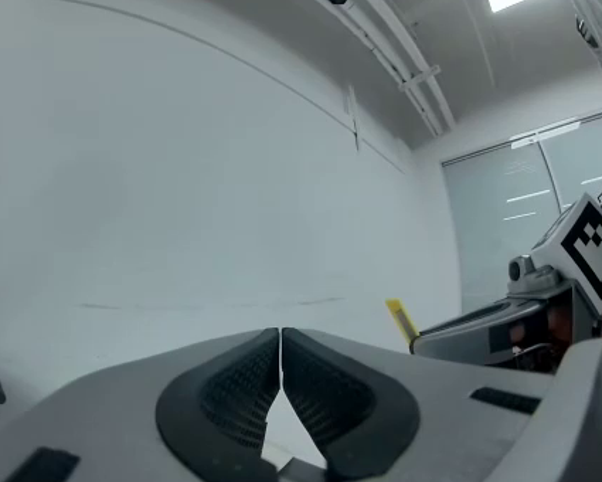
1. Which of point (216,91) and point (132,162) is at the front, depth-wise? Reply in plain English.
Should be point (132,162).
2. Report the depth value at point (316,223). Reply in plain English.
It's roughly 100.4 centimeters from the lens.
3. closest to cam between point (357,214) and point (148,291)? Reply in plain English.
Pretty sure it's point (148,291).
